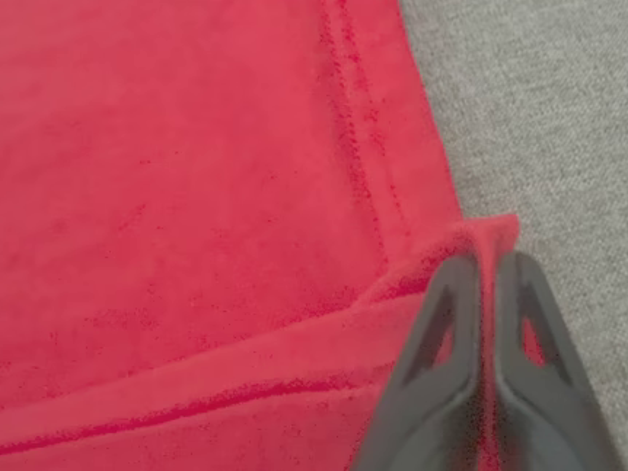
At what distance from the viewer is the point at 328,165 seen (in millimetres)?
148

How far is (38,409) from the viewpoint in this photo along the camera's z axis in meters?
0.133

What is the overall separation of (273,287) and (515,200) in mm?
49

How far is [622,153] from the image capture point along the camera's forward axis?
0.454 feet

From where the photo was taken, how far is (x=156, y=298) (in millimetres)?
144

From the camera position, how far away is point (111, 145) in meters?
0.173

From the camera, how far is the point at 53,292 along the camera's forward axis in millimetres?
153

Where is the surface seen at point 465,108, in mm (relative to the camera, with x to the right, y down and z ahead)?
(33, -28, 157)

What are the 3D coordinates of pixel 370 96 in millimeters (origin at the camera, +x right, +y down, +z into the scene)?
(12, -29, 155)

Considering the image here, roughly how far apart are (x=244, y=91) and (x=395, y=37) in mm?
35

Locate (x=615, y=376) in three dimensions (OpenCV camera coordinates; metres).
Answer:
(0.050, 0.024, 0.113)

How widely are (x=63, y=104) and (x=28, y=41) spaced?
0.098 feet

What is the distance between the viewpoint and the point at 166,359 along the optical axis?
135 millimetres

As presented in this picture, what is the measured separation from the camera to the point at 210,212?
15.2 centimetres

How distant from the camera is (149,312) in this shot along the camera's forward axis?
0.143 metres
